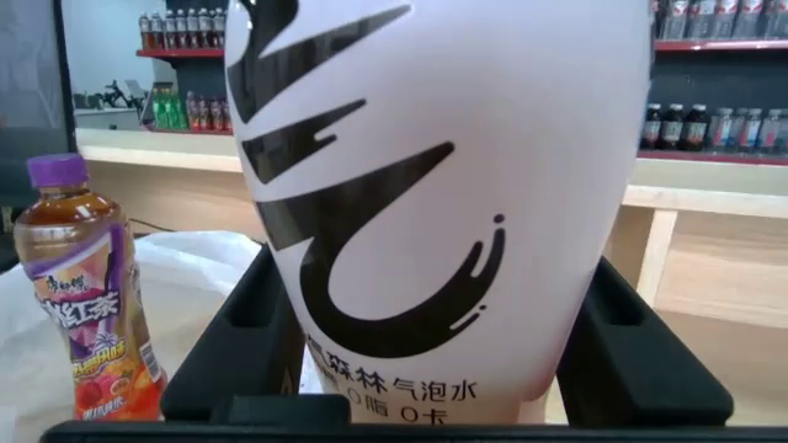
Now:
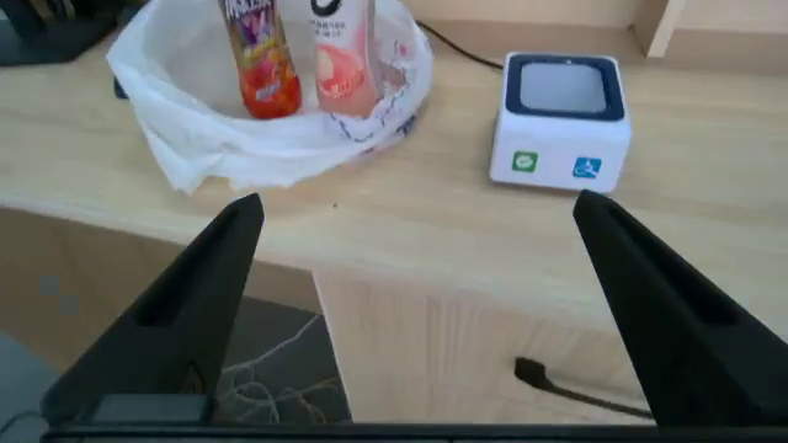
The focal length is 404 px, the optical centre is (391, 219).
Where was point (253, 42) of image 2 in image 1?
[83, 355]
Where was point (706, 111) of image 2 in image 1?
out of view
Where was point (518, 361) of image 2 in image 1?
out of view
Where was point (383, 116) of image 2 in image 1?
out of view
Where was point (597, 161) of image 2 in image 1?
out of view
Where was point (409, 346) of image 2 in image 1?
out of view
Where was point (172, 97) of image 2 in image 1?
out of view
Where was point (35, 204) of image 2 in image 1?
out of view
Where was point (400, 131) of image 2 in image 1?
out of view
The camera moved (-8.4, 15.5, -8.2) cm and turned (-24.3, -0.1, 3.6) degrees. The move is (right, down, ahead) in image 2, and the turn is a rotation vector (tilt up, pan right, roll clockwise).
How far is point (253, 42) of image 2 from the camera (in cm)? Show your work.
In image 1: (83, 355)
Lens distortion: small
Without the rotation = (83, 355) rotated by (24.3, 0.1, -3.6) degrees = (105, 197)
Disparity in y = 197 - 42 = 155 px
Pixels from centre = 197 - 219 = -22 px
Depth = (focal length * move down - pixels from centre * move ahead) / disparity = (404 * 15.5 - (-22) * (-8.2)) / 155 = (6262 - 180.4) / 155 = 6081.6 / 155 = 39.2 cm
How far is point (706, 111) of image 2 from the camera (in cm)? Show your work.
In image 1: out of view, so can't triangulate
Depth: about 41.6 cm
